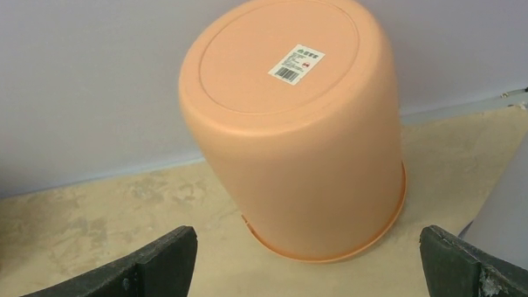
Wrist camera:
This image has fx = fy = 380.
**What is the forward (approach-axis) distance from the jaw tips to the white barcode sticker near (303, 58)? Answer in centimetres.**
21.7 centimeters

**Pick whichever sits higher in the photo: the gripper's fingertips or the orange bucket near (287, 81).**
the orange bucket near (287, 81)

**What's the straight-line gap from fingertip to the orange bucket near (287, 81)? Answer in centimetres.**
20.4 centimeters

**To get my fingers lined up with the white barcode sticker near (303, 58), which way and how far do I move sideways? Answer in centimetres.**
left by 0.5 centimeters

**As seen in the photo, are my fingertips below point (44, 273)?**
no

